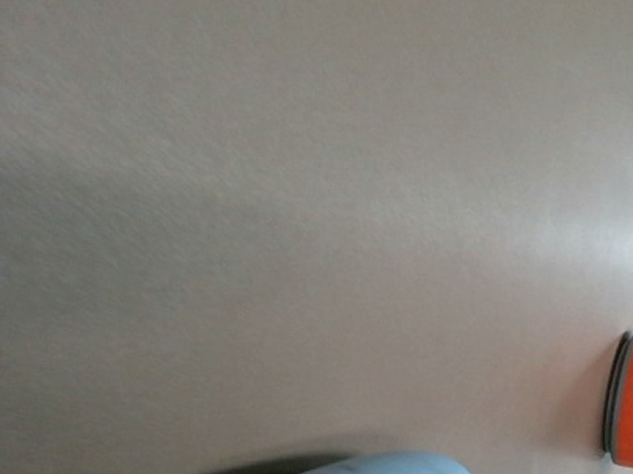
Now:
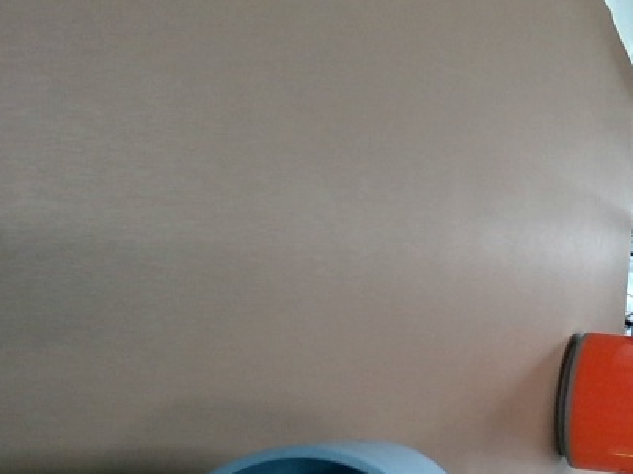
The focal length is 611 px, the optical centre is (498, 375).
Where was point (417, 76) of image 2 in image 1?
[529, 64]
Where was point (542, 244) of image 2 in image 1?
[609, 240]
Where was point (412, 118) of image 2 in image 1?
[522, 107]
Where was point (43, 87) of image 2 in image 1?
[252, 58]
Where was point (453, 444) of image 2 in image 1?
[524, 435]
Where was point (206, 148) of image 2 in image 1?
[366, 126]
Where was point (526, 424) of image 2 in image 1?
[581, 419]
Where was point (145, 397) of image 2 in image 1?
[299, 370]
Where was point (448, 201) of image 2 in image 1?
[542, 192]
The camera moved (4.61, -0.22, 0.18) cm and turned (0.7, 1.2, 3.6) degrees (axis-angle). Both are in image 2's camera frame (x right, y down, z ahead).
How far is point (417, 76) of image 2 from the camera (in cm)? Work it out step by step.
Match in image 1: (529, 64)
Lens distortion: small
With the camera's turn undone = (529, 64) rotated by (-0.7, -1.2, -3.6) degrees = (497, 73)
Disparity in x = 497 - 417 = 80 px
Pixels from centre = 497 - 498 = -1 px
Depth = (focal length × move right - pixels from centre × move ahead) / disparity = (611 × 4.61 - (-1) × 0.18) / 80 = (2816.71 - (-0.18)) / 80 = 2816.89 / 80 = 35.2 cm
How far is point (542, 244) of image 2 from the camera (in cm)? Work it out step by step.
Match in image 1: (609, 240)
Lens distortion: small
With the camera's turn undone = (609, 240) rotated by (-0.7, -1.2, -3.6) degrees = (587, 242)
Disparity in x = 587 - 542 = 45 px
Pixels from centre = 587 - 498 = 89 px
Depth = (focal length × move right - pixels from centre × move ahead) / disparity = (611 × 4.61 - 89 × 0.18) / 45 = (2816.71 - 16.02) / 45 = 2800.69 / 45 = 62.2 cm
